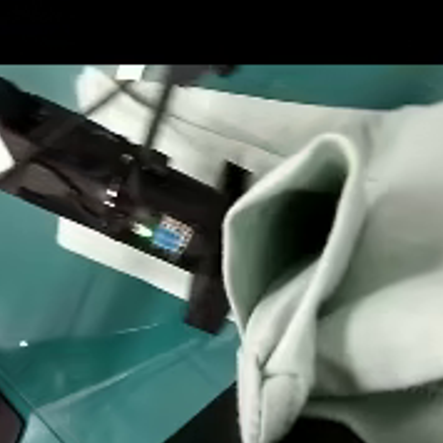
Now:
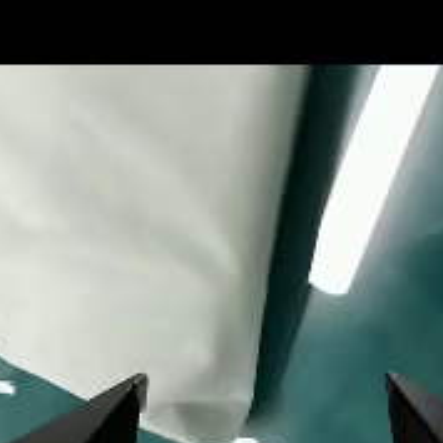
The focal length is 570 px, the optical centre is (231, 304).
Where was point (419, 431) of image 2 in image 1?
on the gripper
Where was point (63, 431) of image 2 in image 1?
on the gripper
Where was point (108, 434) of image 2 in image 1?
on the gripper
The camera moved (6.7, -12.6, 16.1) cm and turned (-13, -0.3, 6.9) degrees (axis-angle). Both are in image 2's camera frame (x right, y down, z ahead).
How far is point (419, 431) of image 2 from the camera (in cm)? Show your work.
Match in image 1: it moves with the camera, so can't triangulate
Depth ≈ 14.2 cm
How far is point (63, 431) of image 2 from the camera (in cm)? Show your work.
Match in image 1: it moves with the camera, so can't triangulate
Depth ≈ 12.8 cm
